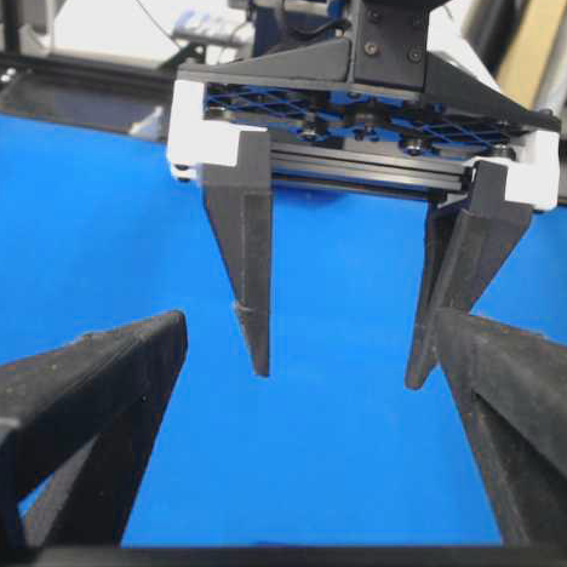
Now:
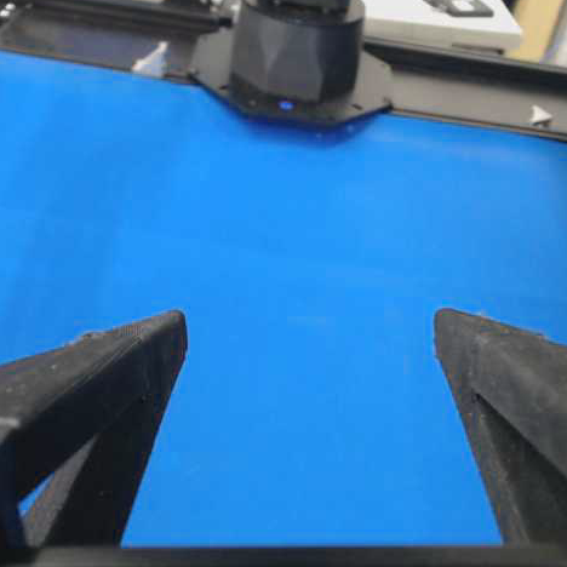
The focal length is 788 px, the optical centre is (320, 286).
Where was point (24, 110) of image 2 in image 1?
[23, 172]
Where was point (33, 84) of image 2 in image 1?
[32, 146]
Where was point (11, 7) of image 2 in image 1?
[12, 73]
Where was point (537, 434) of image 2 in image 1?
on the gripper
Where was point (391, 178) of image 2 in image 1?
[380, 238]
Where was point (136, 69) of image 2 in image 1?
[133, 132]
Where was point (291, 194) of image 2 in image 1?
[282, 253]
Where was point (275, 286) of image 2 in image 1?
hidden
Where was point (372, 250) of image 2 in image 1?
[361, 307]
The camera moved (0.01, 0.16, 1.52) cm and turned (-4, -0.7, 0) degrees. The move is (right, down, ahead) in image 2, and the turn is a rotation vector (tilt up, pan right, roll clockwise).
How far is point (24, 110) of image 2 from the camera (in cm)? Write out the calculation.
In image 1: (23, 172)
Lens distortion: small
Corrected for the turn = (23, 172) rotated by (4, 0.7, 0) degrees = (30, 116)
Parallax in x = 30 - 24 = 6 px, too small to triangulate
Depth by eye ≈ 67.6 cm
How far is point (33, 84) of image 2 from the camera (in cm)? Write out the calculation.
In image 1: (32, 146)
Lens distortion: small
Corrected for the turn = (32, 146) rotated by (4, 0.7, 0) degrees = (39, 89)
Parallax in x = 39 - 33 = 6 px, too small to triangulate
Depth by eye ≈ 70.8 cm
